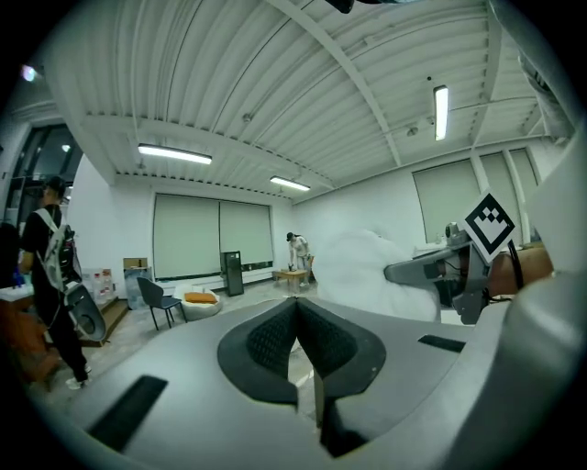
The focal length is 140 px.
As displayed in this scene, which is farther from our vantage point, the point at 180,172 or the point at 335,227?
the point at 335,227

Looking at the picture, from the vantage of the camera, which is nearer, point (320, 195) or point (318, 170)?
point (318, 170)

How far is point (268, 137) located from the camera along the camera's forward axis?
6.865 ft

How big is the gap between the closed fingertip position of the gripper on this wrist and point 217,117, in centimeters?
243.2

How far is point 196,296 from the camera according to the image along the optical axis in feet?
6.488

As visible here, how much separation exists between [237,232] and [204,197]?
4.636 feet

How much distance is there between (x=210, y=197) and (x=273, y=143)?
2507 millimetres

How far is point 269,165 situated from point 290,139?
3.175 feet

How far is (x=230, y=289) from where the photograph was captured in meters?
3.020

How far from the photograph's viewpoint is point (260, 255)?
4611mm

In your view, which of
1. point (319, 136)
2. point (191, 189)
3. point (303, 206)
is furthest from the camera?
point (303, 206)

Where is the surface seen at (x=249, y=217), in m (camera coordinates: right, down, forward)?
(-1.513, -0.474, 4.510)

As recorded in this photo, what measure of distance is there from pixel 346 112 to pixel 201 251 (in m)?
4.396

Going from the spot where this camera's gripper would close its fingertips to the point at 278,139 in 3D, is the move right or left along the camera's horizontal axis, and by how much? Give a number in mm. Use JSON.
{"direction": "left", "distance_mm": 290}

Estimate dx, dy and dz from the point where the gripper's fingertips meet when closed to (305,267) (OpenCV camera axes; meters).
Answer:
(0.300, 0.918, 3.529)

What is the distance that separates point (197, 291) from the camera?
2245 millimetres

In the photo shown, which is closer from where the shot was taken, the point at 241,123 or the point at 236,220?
the point at 241,123

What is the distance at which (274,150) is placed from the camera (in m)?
2.465

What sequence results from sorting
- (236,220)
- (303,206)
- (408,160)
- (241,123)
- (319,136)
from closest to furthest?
(241,123) < (319,136) < (408,160) < (236,220) < (303,206)

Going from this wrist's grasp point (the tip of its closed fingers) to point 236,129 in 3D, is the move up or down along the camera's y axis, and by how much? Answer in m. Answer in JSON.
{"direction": "up", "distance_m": 1.662}

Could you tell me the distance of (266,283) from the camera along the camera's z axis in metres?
4.258

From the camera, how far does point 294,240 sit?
3591mm

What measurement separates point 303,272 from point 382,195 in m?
2.901

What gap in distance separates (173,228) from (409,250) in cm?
590.9

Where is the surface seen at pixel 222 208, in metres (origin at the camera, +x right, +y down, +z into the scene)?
(-2.177, -0.680, 3.920)

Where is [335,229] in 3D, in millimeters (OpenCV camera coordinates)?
(1291, -42, 4295)

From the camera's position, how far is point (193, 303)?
1.813 m
